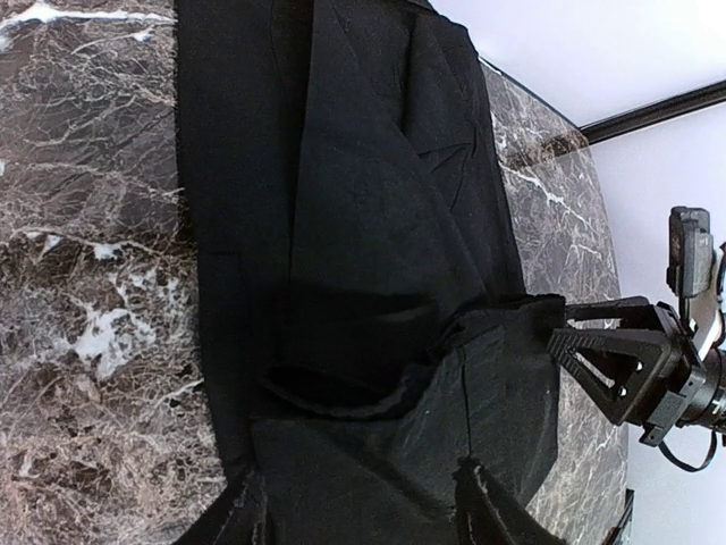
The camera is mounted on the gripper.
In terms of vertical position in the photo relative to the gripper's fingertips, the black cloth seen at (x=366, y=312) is further up.
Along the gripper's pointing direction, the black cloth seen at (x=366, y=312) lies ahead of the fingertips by 0.100 m.
